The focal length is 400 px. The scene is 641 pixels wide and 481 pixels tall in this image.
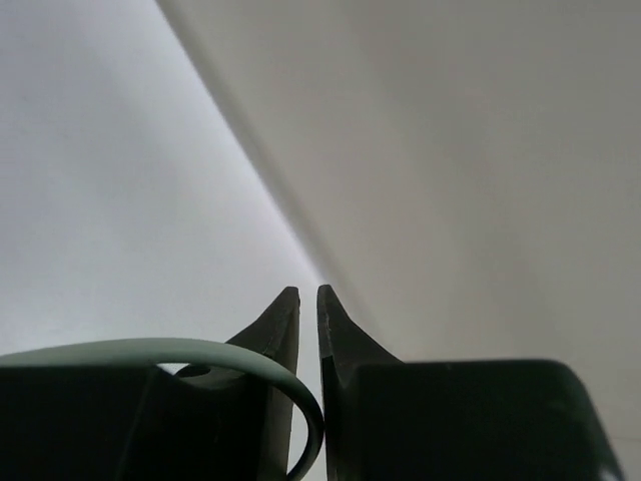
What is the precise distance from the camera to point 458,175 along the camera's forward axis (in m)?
0.443

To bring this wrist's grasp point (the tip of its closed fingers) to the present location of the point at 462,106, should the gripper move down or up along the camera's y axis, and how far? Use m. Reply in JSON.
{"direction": "up", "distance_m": 0.158}

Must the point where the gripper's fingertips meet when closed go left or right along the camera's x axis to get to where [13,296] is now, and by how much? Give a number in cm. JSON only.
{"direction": "left", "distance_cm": 26.1}

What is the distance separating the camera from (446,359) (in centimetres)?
61.2

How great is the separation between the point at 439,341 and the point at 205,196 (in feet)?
1.303

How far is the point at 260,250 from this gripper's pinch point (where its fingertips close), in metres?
0.409

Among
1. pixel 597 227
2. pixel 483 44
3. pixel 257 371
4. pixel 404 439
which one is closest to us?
pixel 404 439

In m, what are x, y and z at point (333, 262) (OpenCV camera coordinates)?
(0.016, 0.029, 0.617)

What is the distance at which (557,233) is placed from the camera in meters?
0.424

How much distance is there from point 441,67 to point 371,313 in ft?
1.248

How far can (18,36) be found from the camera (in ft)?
1.256

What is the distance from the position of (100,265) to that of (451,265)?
40.7 cm

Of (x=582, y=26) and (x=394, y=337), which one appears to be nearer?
(x=582, y=26)

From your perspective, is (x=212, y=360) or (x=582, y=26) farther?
(x=582, y=26)

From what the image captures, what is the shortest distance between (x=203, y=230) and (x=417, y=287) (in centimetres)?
30.0

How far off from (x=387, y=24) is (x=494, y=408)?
0.434m

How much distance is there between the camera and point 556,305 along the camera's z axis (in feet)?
1.545

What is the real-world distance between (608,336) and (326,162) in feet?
1.311

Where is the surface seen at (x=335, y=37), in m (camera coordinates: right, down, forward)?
(0.014, -0.223, 0.427)

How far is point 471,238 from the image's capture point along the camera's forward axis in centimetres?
47.9

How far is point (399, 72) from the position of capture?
41.4 centimetres

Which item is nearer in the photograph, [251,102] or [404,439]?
[404,439]

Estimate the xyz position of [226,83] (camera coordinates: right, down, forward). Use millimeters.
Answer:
(-129, -216, 532)

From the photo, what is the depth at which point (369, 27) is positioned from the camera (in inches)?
15.90

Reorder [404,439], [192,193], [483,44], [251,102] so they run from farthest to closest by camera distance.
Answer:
1. [251,102]
2. [192,193]
3. [483,44]
4. [404,439]

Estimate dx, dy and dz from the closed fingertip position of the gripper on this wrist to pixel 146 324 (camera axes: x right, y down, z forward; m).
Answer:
(-0.180, 0.066, 0.266)

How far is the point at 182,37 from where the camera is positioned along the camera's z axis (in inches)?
20.51
